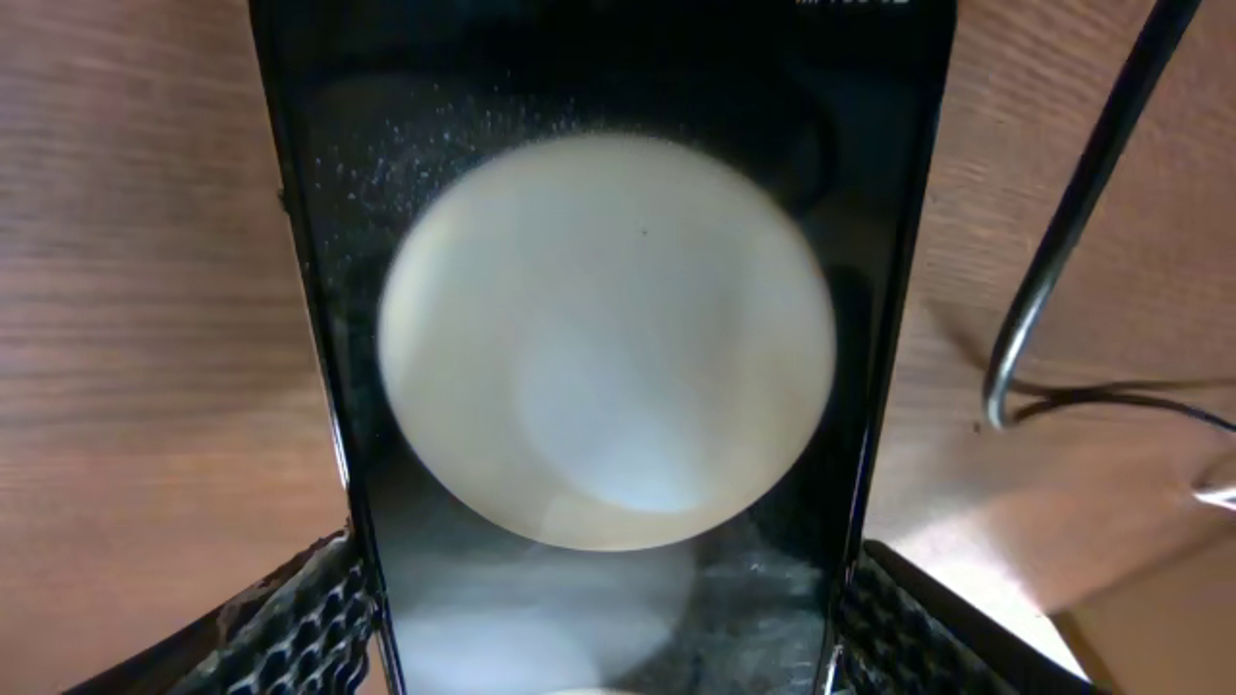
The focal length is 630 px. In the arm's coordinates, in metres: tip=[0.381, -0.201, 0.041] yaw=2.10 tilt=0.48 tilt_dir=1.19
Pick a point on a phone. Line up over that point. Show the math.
Phone: at (792, 85)
Going straight down, the gripper lands at: (611, 570)
Gap right in the image: about 0.026 m
Gap up in the image: about 0.062 m
Image right, in the arm's axes = (cos(yaw), sin(yaw)) = (cos(2.10), sin(2.10)) = (-0.505, 0.863)
Image up, in the arm's axes = (-sin(yaw), cos(yaw)) = (-0.863, -0.505)
Move = gap right * image right + gap up * image up = 0.026 * (-0.505, 0.863) + 0.062 * (-0.863, -0.505) = (-0.067, -0.009) m
Goal = tip + move = (0.381, -0.201) + (-0.067, -0.009) = (0.314, -0.210) m
Distance to move = sqrt((-0.067)^2 + (-0.009)^2) = 0.068 m
Lined up to begin with (within 0.02 m)? 0.068 >= 0.02, so no
